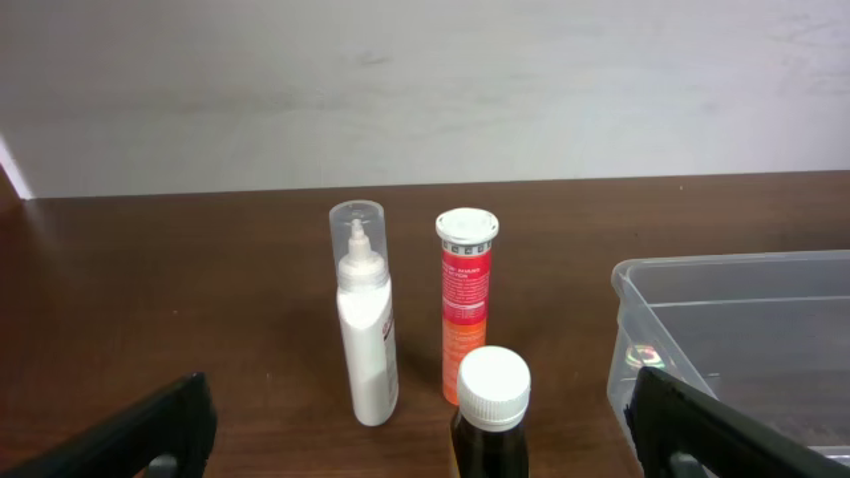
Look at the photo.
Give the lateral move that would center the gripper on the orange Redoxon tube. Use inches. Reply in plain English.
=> 0.9 inches to the right to line up with the orange Redoxon tube.
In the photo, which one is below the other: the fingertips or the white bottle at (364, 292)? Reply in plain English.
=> In the photo, the fingertips are below the white bottle at (364, 292).
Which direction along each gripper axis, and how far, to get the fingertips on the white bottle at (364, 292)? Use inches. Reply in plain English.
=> In gripper coordinates, the offset from the fingertips to the white bottle at (364, 292) is 1.3 inches to the left, 2.4 inches down and 5.3 inches forward.
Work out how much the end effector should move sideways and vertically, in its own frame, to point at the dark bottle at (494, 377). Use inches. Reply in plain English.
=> In the gripper's frame, pointing the fingers straight at the dark bottle at (494, 377) calls for a shift of 1.1 inches to the right and 2.2 inches down.
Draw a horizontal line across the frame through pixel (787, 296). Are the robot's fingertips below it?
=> Yes.
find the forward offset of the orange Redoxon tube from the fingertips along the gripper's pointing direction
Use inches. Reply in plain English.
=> About 5.7 inches along the axis.
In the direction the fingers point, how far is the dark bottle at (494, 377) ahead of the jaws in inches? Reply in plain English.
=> 2.4 inches ahead.
